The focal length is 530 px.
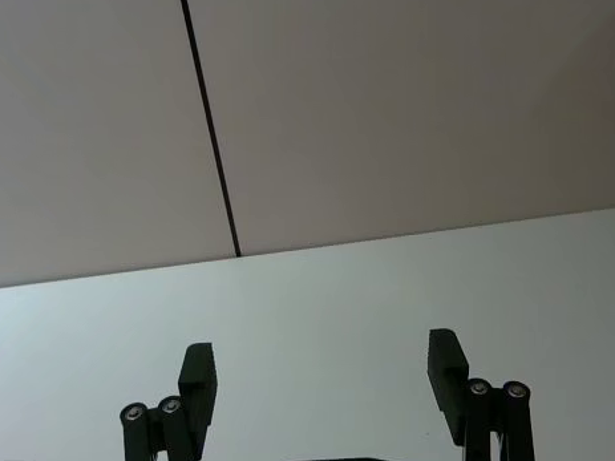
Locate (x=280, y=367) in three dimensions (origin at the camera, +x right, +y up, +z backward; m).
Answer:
(-0.019, -0.098, -0.383)

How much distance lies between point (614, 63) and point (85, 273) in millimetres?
475

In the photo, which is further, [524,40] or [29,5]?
[524,40]

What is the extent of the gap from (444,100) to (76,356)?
13.59 inches

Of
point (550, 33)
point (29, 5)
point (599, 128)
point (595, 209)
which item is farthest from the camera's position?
point (595, 209)

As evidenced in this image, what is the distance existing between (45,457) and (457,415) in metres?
0.302

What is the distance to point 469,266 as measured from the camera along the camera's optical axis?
17.42 inches

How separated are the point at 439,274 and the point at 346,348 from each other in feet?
0.350

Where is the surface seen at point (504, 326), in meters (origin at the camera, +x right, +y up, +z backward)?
(0.147, -0.071, -0.395)

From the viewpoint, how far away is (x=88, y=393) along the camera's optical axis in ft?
1.245

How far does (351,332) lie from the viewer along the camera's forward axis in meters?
0.401

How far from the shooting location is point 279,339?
402mm

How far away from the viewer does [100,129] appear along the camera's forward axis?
0.390m

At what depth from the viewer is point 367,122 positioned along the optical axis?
0.405 metres

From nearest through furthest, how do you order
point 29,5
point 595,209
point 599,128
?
point 29,5, point 599,128, point 595,209

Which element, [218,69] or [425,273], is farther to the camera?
[425,273]

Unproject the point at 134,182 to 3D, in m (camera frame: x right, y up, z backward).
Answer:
(-0.139, 0.039, -0.421)

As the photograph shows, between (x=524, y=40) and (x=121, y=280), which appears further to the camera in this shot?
(x=121, y=280)

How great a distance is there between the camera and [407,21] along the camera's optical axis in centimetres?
35.8

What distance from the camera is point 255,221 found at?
45.6 cm

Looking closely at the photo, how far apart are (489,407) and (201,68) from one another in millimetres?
303

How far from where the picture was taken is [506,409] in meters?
0.145

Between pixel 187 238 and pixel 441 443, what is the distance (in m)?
0.260
